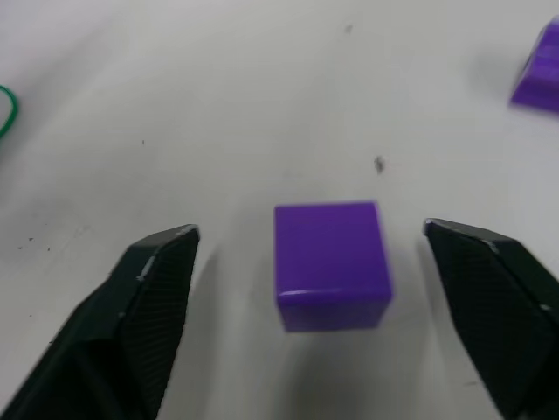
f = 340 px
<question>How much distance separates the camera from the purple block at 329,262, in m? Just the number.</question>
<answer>0.086</answer>
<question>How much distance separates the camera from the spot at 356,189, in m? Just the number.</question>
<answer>0.133</answer>
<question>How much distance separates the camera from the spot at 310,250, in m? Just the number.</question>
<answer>0.088</answer>
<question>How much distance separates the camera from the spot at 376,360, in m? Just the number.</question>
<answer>0.099</answer>
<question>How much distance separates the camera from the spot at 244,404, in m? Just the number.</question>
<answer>0.095</answer>
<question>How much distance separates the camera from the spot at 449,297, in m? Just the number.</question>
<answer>0.091</answer>
